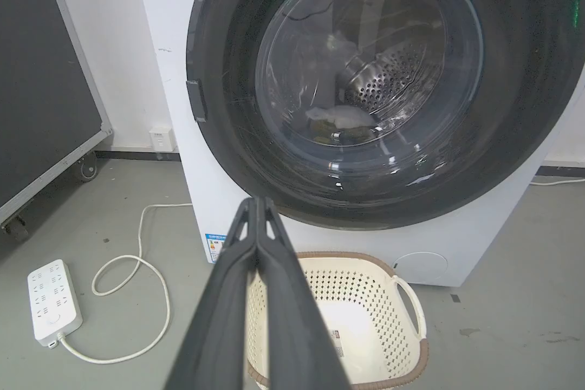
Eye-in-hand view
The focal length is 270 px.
Query: Which side is the white power strip on compared to the machine at pixel [364, 110] in the image, right or left? Format: JSON
Result: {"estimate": "left"}
Query: Is the width of the white power strip larger than 0.07 m? Format: JSON
Result: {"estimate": true}
Query: In the displayed image, does the machine at pixel [364, 110] lie down or up relative to the white power strip? Format: JSON
Result: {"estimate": "up"}
